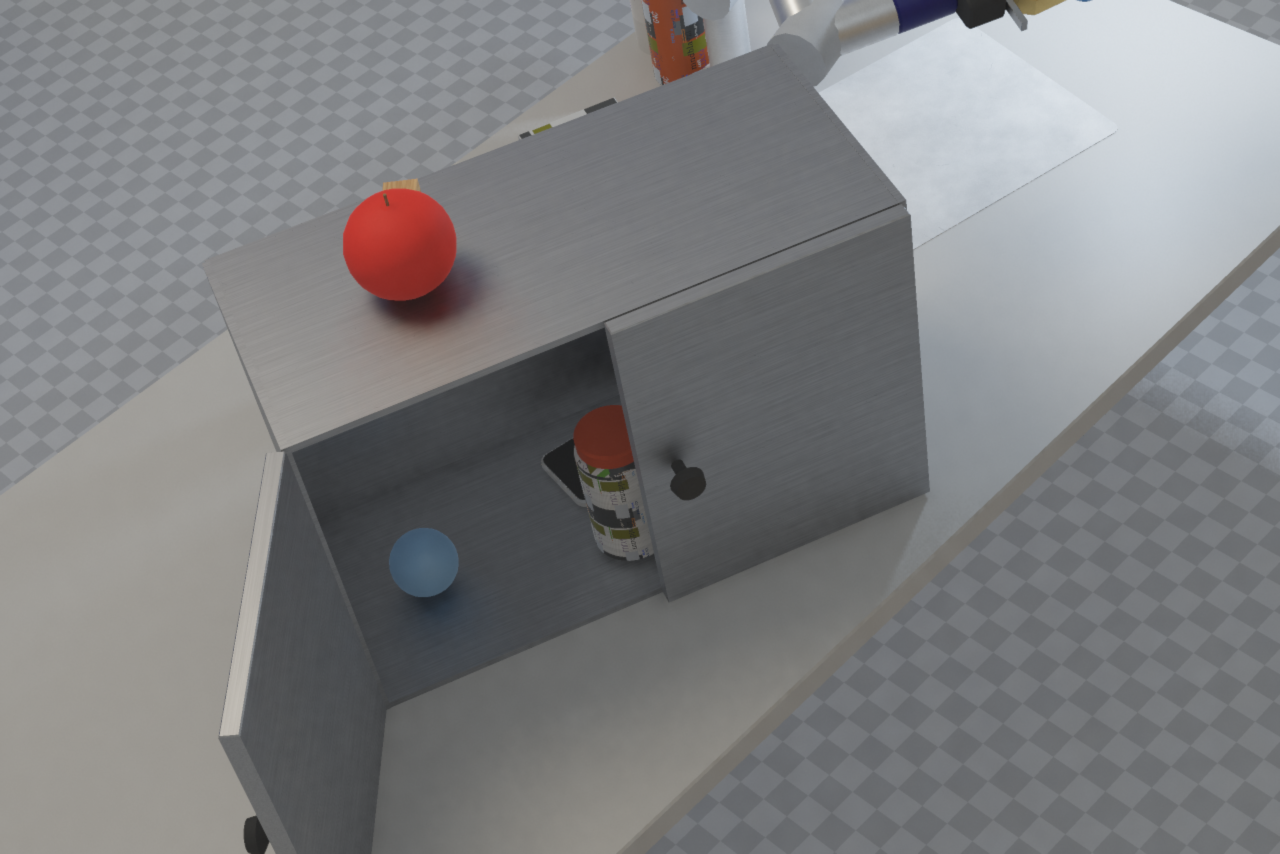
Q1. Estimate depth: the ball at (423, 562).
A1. 5.7ft.

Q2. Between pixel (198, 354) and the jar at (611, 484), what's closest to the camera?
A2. The jar at (611, 484).

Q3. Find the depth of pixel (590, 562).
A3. 5.9ft.

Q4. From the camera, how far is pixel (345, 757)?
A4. 5.2ft.

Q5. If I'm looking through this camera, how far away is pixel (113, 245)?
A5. 10.2ft.

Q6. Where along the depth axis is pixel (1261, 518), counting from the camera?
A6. 8.2ft.

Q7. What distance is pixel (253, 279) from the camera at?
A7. 5.3ft.

